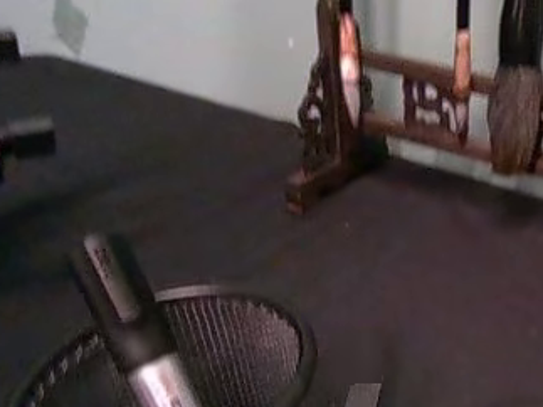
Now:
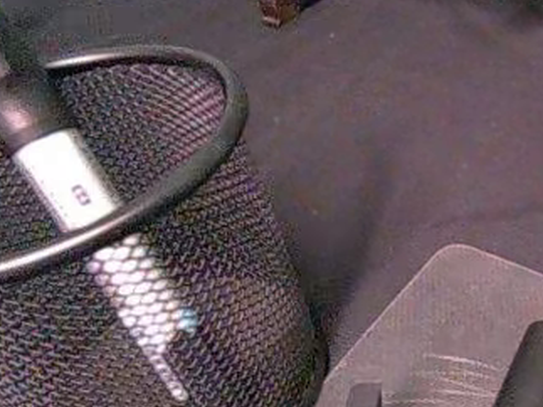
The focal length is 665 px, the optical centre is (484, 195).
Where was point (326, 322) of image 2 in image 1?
out of view
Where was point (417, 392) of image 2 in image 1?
out of view
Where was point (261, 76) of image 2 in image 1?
[286, 262]
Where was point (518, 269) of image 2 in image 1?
out of view
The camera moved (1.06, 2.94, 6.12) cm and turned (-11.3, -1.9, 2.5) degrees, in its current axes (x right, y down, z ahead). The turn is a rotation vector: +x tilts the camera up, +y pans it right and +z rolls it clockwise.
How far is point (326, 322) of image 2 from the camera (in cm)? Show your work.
Match in image 1: out of view, so can't triangulate
Depth ~ 22.8 cm
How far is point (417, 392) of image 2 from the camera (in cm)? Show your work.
Match in image 1: out of view, so can't triangulate
Depth ~ 20.5 cm
